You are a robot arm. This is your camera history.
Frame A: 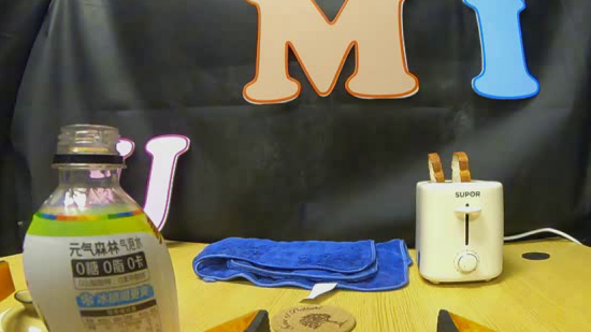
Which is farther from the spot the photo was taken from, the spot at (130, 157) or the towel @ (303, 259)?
The spot at (130, 157)
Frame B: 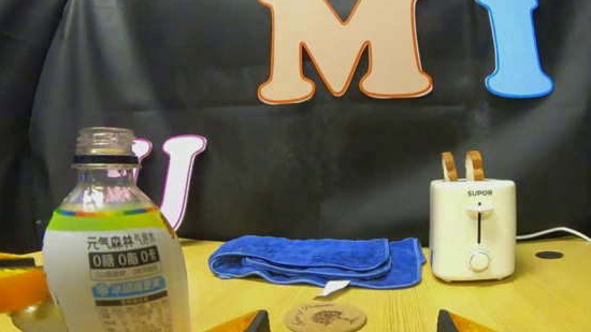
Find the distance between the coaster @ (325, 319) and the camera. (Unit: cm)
36.2 cm
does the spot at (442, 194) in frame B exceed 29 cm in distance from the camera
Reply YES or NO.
YES
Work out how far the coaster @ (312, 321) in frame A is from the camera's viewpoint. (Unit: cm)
35.8 cm
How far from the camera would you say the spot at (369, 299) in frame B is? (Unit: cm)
41.8 cm
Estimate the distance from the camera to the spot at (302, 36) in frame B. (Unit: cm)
71.2 cm
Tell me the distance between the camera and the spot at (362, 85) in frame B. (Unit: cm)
68.3 cm
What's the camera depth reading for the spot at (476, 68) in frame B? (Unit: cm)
61.8 cm
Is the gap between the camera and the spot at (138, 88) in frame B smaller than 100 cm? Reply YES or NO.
YES
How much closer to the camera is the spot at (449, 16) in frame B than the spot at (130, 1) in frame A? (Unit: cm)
14.8 cm
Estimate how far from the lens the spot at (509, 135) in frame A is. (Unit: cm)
61.2 cm
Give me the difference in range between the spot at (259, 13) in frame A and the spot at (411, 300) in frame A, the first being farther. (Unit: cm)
31.4 cm
